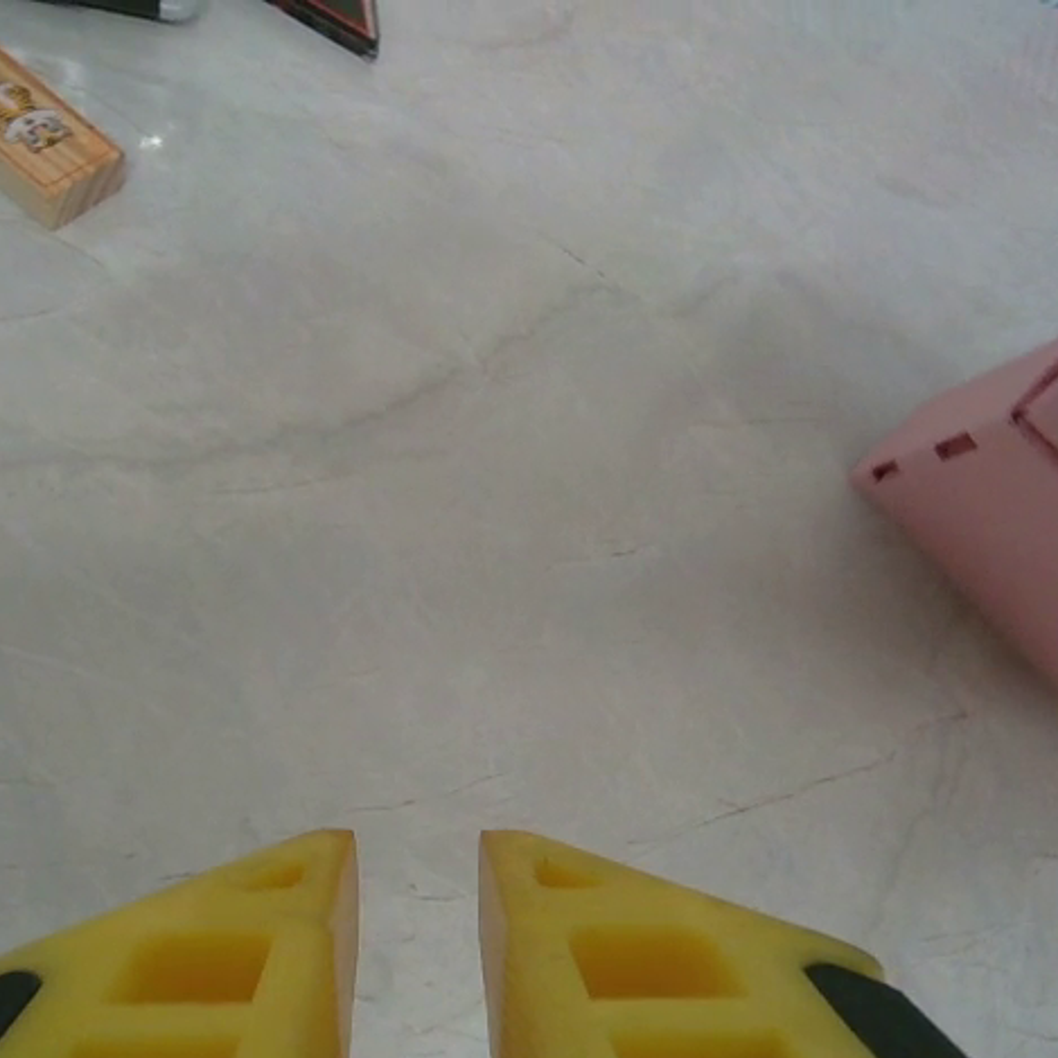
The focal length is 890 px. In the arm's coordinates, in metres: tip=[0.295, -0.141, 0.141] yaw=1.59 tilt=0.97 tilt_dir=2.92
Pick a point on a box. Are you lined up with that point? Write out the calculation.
Box: pixel (1034, 508)
Spot straight below the gripper: (239, 944)
Gap right in the picture: about 0.197 m
Gap up in the picture: about 0.105 m
Picture right, in the arm's axes = (cos(yaw), sin(yaw)) = (cos(1.59), sin(1.59)) = (-0.019, 1.000)
Picture up, in the arm's axes = (-sin(yaw), cos(yaw)) = (-1.000, -0.019)
Move = gap right * picture right + gap up * picture up = 0.197 * (-0.019, 1.000) + 0.105 * (-1.000, -0.019) = (-0.109, 0.195) m
Target = tip + move = (0.295, -0.141) + (-0.109, 0.195) = (0.186, 0.054) m
Distance to move = sqrt((-0.109)^2 + 0.195^2) = 0.223 m
Lined up (within 0.02 m)? 0.223 >= 0.02, so no
